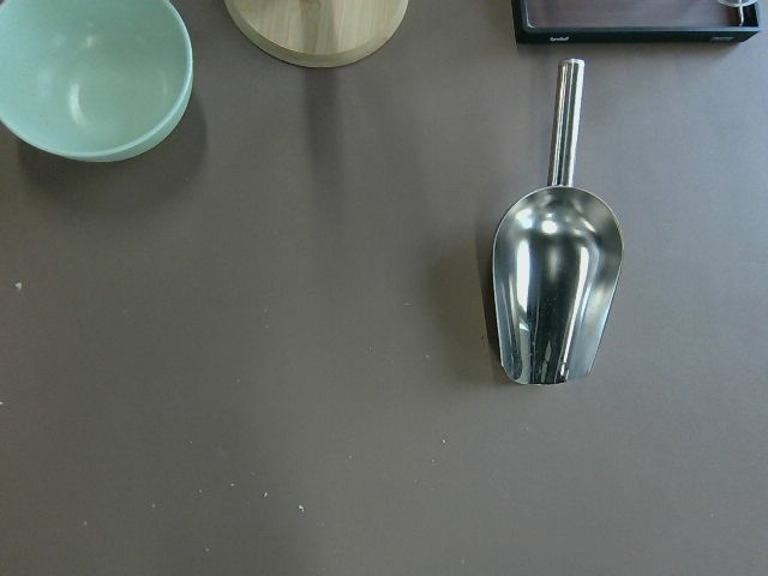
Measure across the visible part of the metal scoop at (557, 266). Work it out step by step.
Real size ≈ 21.6 cm
Endpoints: (557, 89), (557, 382)
Size in the image = 382 - 89 = 293 px
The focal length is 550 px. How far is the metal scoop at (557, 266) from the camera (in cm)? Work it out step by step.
Distance from the camera = focal length * real size / size in the image = 550 * 21.6 / 293 = 40.5 cm
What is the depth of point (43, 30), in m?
0.385
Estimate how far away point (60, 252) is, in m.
0.403
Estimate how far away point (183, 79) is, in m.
0.383
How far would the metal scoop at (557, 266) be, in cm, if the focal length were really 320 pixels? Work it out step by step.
Distance from the camera = focal length * real size / size in the image = 320 * 21.6 / 293 = 23.6 cm
